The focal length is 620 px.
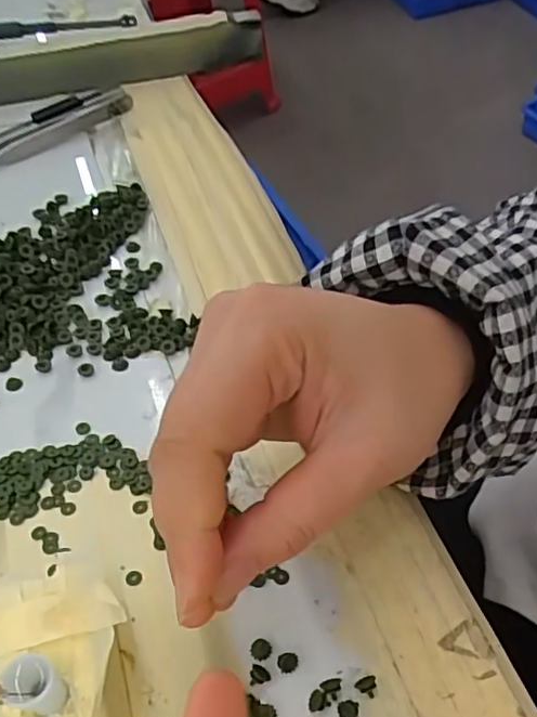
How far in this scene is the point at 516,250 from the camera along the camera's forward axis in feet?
0.814

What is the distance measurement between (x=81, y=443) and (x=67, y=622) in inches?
4.00

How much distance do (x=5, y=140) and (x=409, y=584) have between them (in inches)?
14.67

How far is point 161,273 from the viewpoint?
1.135ft

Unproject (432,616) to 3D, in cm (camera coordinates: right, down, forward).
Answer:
(5.9, 9.3, 20.2)

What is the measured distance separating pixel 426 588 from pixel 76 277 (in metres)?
0.235

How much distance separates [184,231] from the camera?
0.362m

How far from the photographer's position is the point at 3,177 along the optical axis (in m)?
0.422

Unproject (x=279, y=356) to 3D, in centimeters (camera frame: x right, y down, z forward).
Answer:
(0.3, 0.3, 16.6)

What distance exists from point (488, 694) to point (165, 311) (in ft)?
0.743

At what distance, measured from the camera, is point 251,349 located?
0.537 ft

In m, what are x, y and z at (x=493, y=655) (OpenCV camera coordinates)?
(0.078, 0.103, 0.190)

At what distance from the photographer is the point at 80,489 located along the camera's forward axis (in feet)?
0.834

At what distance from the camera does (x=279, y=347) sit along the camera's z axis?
0.547 feet

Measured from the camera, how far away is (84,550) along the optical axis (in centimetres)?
23.3

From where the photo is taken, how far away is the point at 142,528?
23.9 centimetres
